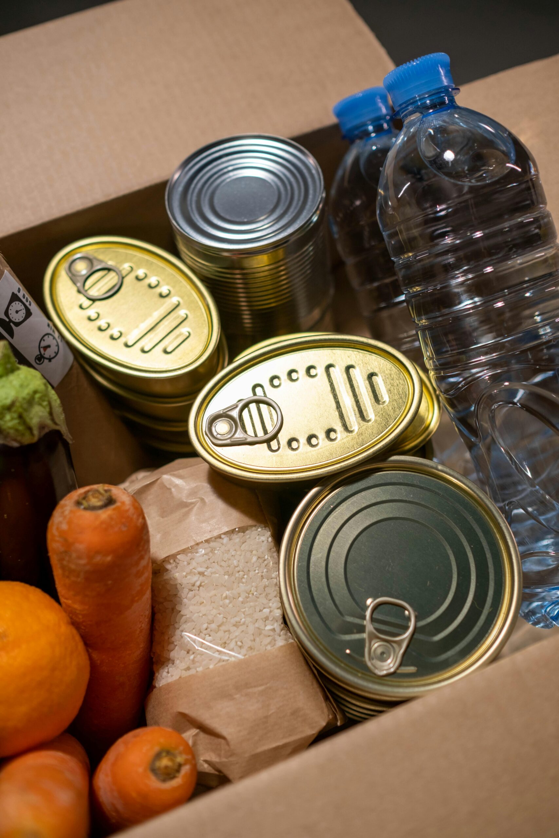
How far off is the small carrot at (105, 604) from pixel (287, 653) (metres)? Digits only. 0.073
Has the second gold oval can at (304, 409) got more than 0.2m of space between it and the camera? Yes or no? yes
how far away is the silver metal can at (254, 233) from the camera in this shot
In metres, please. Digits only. 0.371
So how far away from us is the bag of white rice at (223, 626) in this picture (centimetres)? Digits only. 30.6
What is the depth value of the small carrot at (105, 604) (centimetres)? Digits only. 28.5
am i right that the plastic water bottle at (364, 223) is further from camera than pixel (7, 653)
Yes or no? yes
